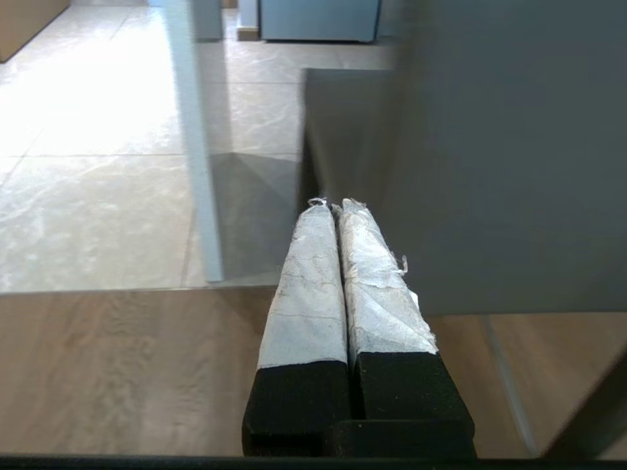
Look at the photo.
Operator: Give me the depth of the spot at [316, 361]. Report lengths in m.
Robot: 0.081
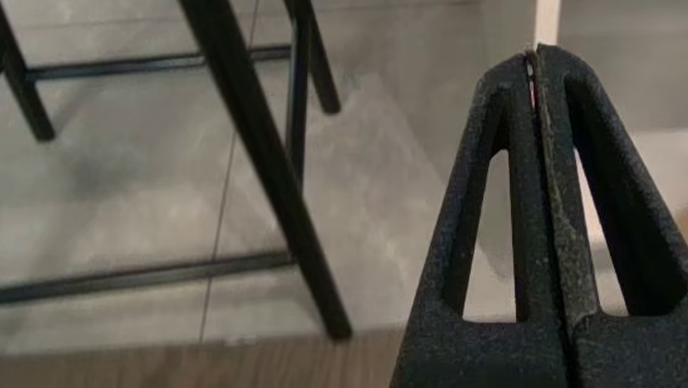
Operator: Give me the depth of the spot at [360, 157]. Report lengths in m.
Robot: 1.135
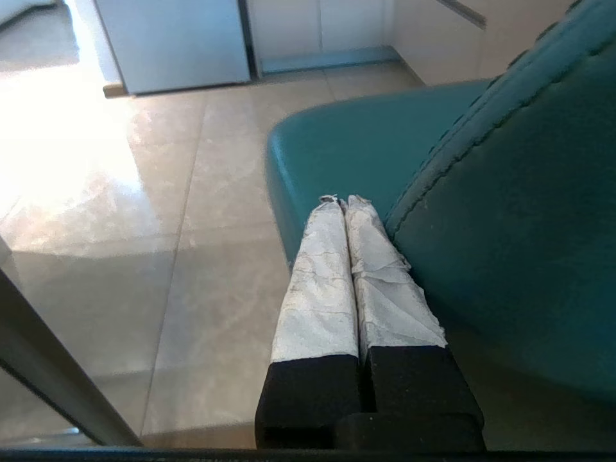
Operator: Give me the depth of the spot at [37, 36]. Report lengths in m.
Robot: 3.067
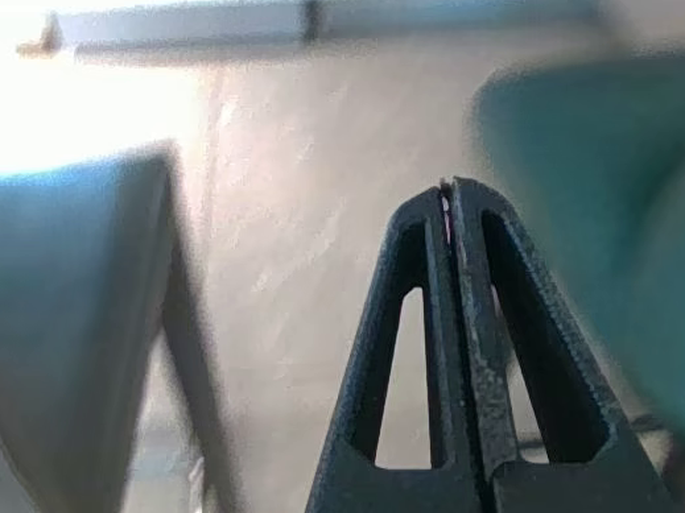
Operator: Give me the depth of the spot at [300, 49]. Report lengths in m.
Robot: 2.170
